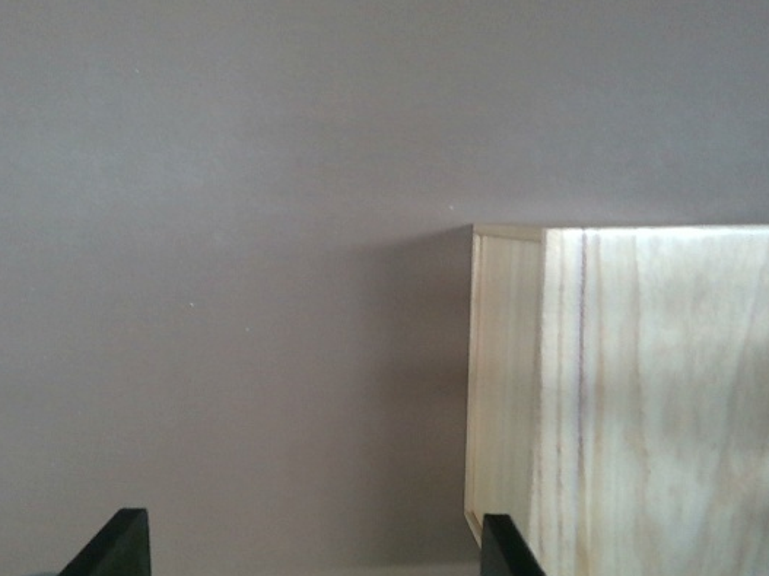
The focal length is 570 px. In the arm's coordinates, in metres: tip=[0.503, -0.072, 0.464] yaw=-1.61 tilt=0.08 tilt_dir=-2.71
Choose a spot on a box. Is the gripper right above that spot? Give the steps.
Box: pixel (654, 414)
Going straight down, the gripper lands at: (327, 321)
Gap right in the image ≈ 0.257 m
Gap up in the image ≈ -0.051 m
Image right, in the arm's axes = (cos(yaw), sin(yaw)) = (cos(-1.61), sin(-1.61)) = (-0.039, -0.999)
Image up, in the arm's axes = (-sin(yaw), cos(yaw)) = (0.999, -0.039)
Move = gap right · image right + gap up · image up = 0.257 · (-0.039, -0.999) + (-0.051) · (0.999, -0.039) = (-0.061, -0.255) m
Goal = tip + move = (0.503, -0.072) + (-0.061, -0.255) = (0.442, -0.327) m
Length of the move = √((-0.061)² + (-0.255)²) = 0.262 m
Lined up (within 0.02 m)? 0.262 ≥ 0.02, so no
